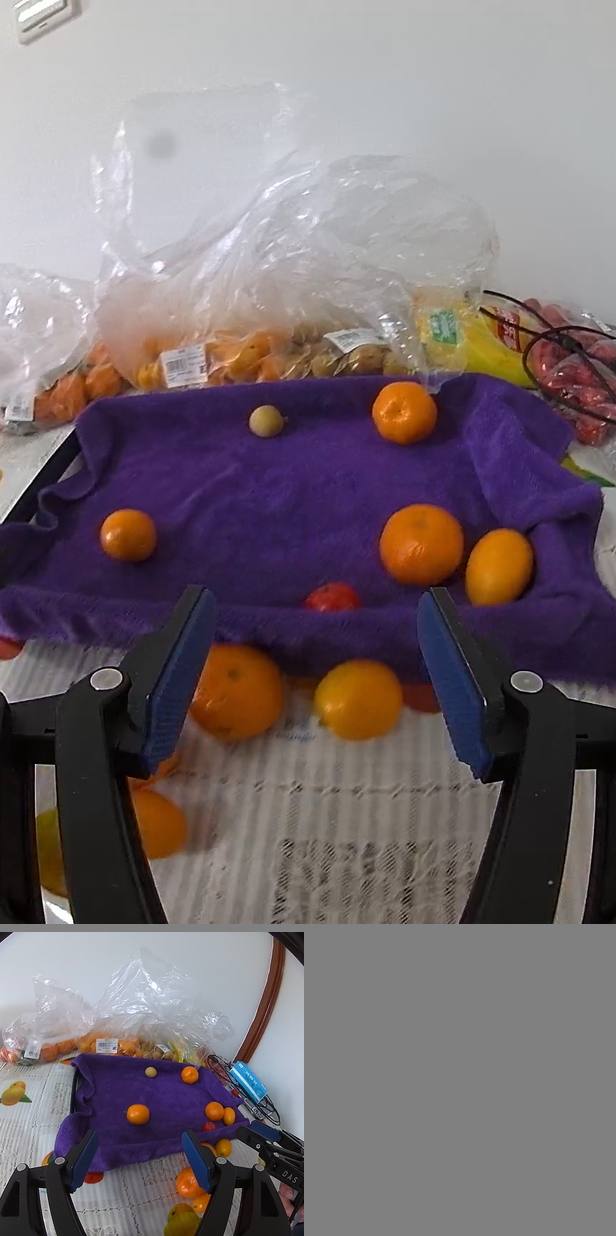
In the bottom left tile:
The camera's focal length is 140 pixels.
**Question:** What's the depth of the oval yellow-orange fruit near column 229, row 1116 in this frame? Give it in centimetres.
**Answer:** I'd estimate 27.1 cm.

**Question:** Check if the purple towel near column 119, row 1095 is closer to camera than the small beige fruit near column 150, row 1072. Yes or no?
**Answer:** yes

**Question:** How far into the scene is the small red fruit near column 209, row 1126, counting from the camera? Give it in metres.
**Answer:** 0.231 m, roughly.

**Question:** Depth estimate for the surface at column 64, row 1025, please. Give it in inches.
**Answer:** The surface at column 64, row 1025 sits about 8.2 in away.

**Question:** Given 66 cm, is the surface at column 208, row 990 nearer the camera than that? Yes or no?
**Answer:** yes

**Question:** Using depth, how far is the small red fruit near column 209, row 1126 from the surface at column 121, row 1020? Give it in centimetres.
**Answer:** 28.1 cm

